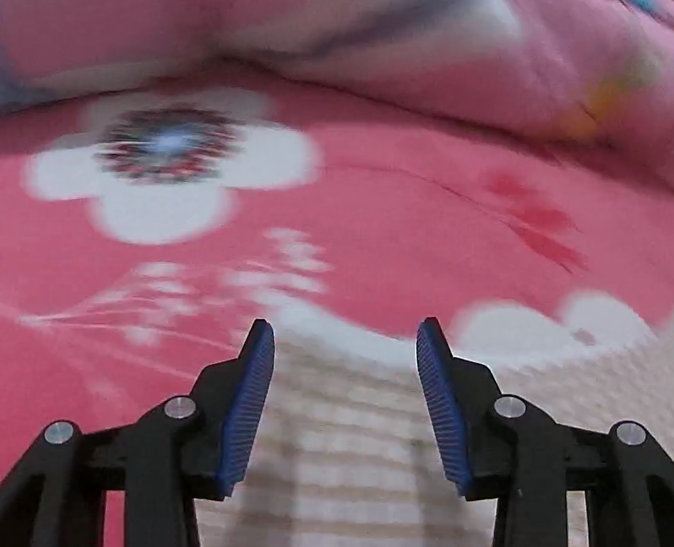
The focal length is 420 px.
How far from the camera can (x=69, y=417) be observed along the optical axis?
171 mm

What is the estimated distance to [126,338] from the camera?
0.702 ft

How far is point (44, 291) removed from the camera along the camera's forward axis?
0.720 ft

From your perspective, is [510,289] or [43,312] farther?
[510,289]

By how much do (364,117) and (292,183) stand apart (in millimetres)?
139

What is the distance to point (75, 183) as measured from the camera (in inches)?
11.25

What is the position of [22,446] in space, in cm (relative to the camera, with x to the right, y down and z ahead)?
(-15.6, 9.2, 15.2)

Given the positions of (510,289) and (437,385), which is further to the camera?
(510,289)

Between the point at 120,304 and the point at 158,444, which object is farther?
the point at 120,304

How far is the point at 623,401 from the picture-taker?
20.7cm

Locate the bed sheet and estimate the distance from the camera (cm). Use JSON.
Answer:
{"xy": [413, 230], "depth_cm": 31.7}

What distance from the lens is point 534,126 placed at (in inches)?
16.99

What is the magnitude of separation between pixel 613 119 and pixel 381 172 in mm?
347

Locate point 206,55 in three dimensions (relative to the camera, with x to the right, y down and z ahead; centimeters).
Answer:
(-14.6, -23.5, 39.8)

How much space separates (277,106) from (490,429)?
1.270 feet

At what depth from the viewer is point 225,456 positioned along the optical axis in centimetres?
7.4

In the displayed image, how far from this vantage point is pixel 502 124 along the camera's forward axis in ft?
1.42

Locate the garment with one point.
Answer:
[345,508]

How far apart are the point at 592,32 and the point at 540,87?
0.10 meters
